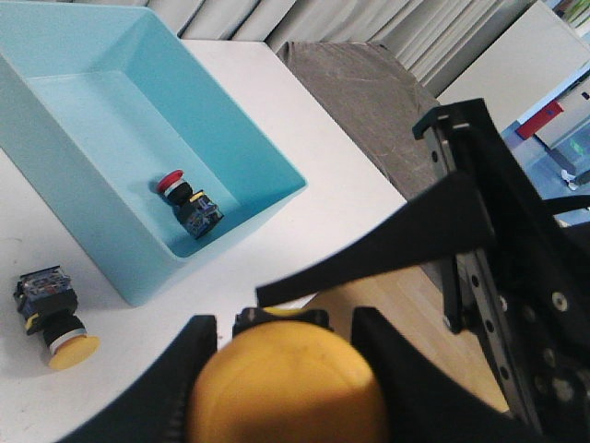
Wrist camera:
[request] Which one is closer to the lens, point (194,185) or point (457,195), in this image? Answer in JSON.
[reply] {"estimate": "point (457,195)"}
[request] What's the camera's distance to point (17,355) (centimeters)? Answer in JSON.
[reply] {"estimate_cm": 34.5}
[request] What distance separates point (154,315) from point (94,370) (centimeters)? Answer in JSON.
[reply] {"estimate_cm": 7.4}
